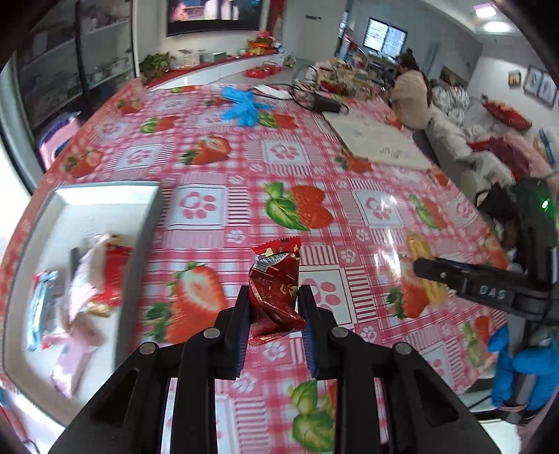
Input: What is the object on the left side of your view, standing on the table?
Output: It is an open white bin with several packets inside.
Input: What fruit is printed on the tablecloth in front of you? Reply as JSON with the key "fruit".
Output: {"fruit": "strawberry"}
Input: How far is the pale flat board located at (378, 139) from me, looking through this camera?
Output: about 40.6 centimetres
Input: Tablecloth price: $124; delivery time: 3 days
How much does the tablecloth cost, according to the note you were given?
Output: The tablecloth costs $124.
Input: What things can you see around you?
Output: I can see a patterned tablecloth, a white bin holding several packets, a red packet, a yellow item, another robot gripper, a blue cloth-like item and a person in the background.
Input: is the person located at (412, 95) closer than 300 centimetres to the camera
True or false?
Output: true
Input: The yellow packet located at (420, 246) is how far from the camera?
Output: about 26.3 centimetres
